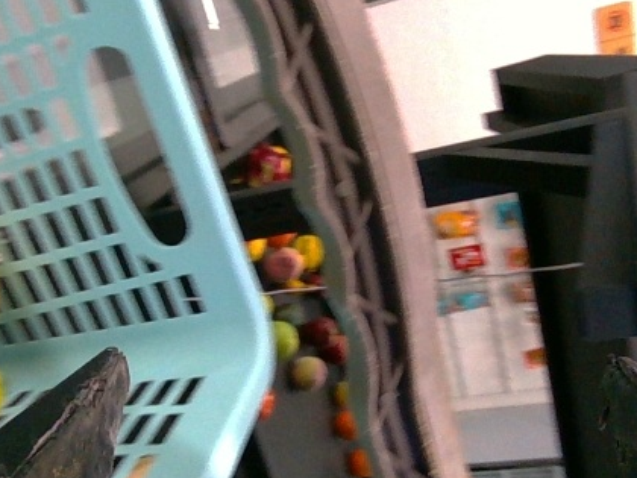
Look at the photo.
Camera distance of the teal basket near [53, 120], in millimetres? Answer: 312 mm
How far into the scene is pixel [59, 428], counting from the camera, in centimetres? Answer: 7.7 cm
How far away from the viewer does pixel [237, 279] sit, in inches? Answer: 12.9 in
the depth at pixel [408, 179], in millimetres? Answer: 118 mm
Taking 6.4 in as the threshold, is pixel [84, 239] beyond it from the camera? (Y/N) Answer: Y
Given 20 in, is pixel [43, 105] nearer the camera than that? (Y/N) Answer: Y
